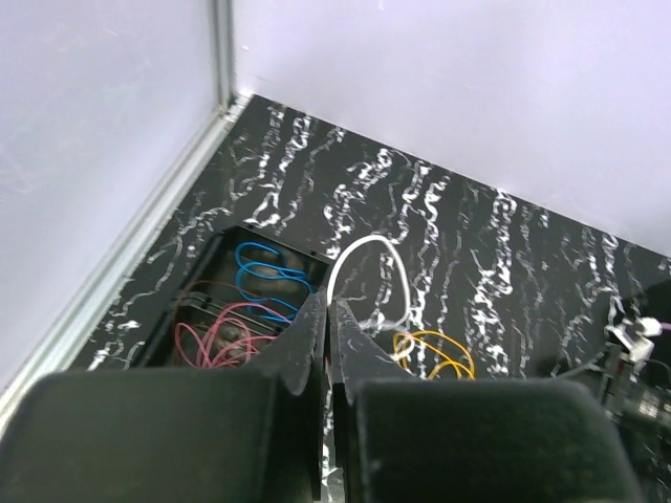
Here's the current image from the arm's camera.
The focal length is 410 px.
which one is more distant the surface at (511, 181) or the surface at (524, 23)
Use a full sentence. Seen from the camera, of the surface at (511, 181) and the surface at (524, 23) the further one is the surface at (511, 181).
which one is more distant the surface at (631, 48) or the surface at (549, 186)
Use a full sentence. Seen from the camera, of the surface at (631, 48) and the surface at (549, 186) the further one is the surface at (549, 186).
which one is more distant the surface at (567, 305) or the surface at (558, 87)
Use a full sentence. Seen from the camera, of the surface at (567, 305) and the surface at (558, 87) the further one is the surface at (567, 305).
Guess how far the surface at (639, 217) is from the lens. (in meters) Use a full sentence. Looking through the camera, the surface at (639, 217) is about 0.723 metres away.
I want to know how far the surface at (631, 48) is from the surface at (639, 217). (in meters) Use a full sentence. The straight-line distance between the surface at (631, 48) and the surface at (639, 217) is 0.334 metres.
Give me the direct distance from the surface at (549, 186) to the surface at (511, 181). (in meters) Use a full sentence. The distance from the surface at (549, 186) to the surface at (511, 181) is 0.066 metres.
